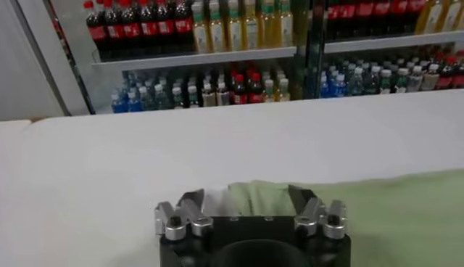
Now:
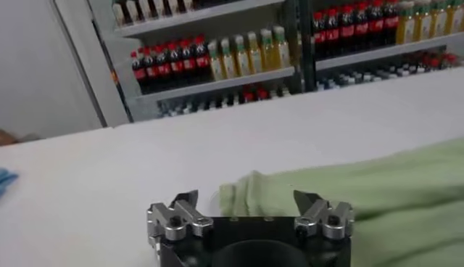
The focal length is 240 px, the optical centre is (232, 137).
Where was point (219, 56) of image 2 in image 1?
[205, 22]
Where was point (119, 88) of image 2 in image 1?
[67, 50]
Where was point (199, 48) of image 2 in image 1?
[179, 8]
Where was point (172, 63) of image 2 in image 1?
[143, 23]
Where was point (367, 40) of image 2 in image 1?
[385, 24]
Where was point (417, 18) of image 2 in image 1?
[445, 4]
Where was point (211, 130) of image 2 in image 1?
[201, 160]
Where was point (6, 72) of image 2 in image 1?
out of view
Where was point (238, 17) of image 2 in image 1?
out of view
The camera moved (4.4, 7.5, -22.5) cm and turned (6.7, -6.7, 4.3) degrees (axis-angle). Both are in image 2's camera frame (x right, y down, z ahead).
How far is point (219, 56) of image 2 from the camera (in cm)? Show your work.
Match in image 1: (205, 22)
Lens distortion: small
Without the rotation = (205, 22) rotated by (-6.7, 6.7, -4.3) degrees = (227, 57)
Parallax in x = 227 - 219 = 8 px, too small to triangulate
Depth by eye ≈ 126.3 cm
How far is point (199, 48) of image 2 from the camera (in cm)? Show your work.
Match in image 1: (179, 8)
Lens distortion: small
Without the rotation = (179, 8) rotated by (-6.7, 6.7, -4.3) degrees = (202, 47)
Parallax in x = 202 - 199 = 3 px, too small to triangulate
Depth by eye ≈ 124.8 cm
